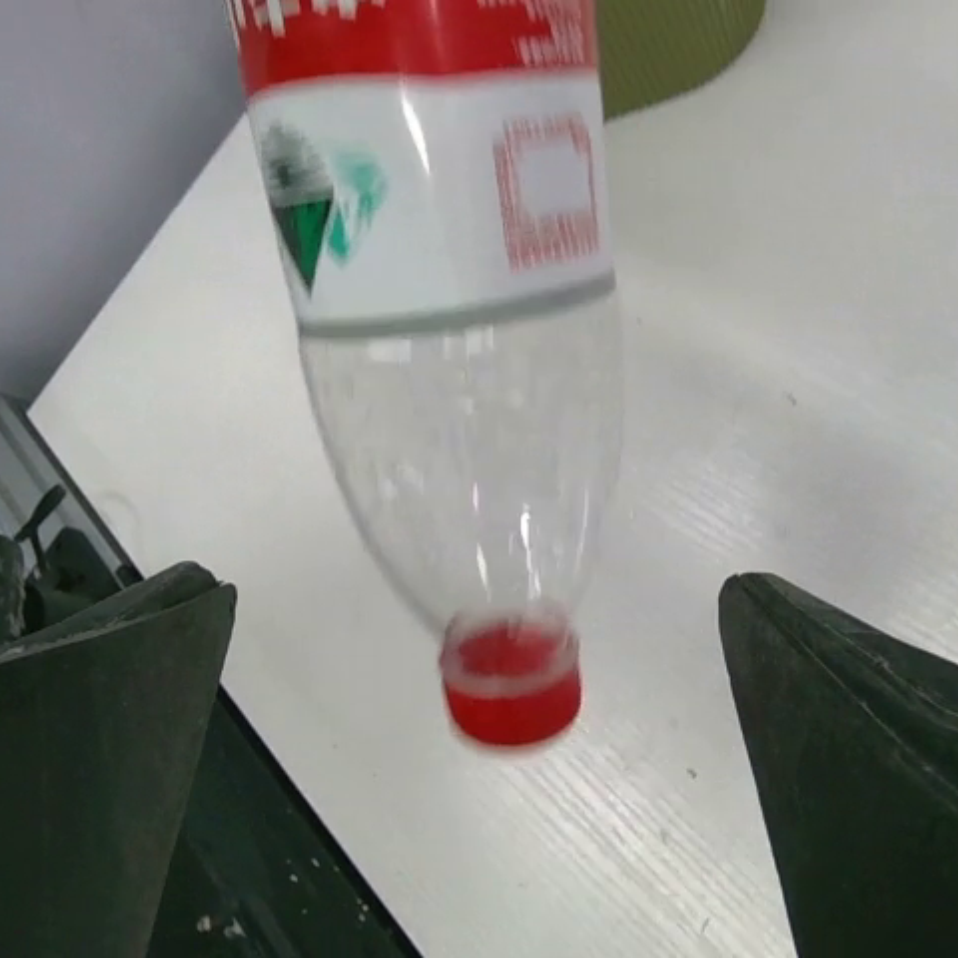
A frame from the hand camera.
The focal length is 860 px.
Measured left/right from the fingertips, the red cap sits 0.007 m right.
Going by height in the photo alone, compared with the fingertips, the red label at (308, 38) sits higher.
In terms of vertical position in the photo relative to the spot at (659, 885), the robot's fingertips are further up.
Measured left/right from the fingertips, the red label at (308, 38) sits 0.026 m left.
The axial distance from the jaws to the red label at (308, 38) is 0.058 m.
